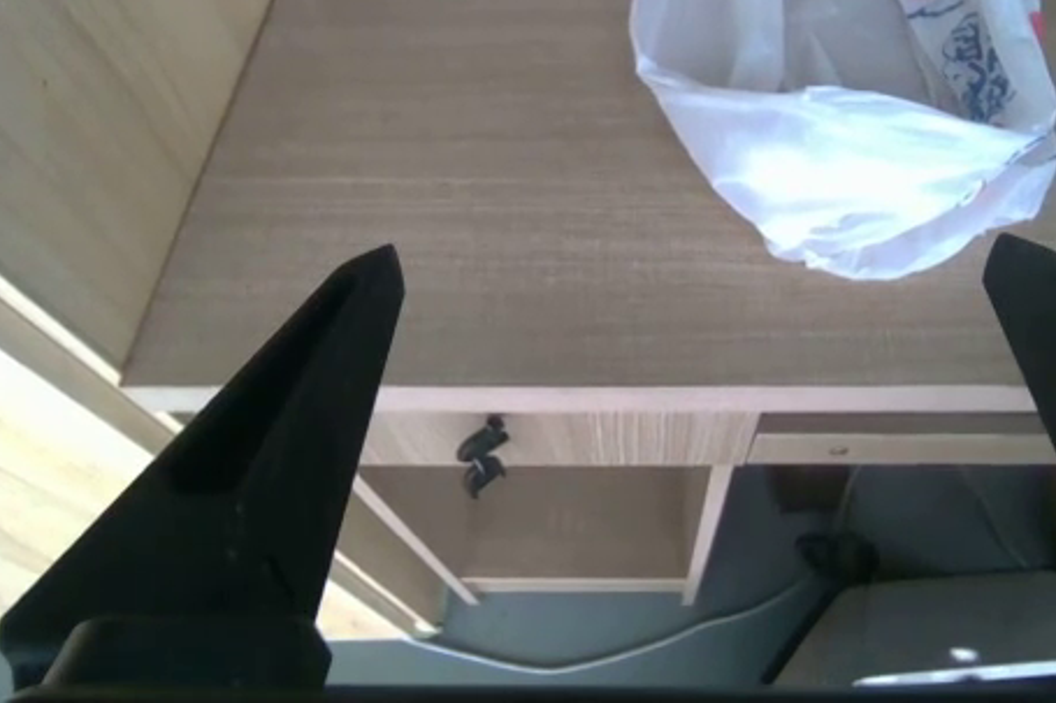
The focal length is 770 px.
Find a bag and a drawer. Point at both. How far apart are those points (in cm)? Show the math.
Bag: at (838, 19), depth: about 49.2 cm
Drawer: at (411, 437), depth: about 44.3 cm
Offset in the image plane: about 36.7 cm
Depth offset = 49.2 - 44.3 = 4.9 cm
Straight-line distance = sqrt(offset in the image plane^2 + depth offset^2) = sqrt(36.7^2 + 4.9^2) = 37.0 cm
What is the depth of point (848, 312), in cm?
38.2
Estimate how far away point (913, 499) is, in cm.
103.4
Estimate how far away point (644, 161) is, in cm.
43.6
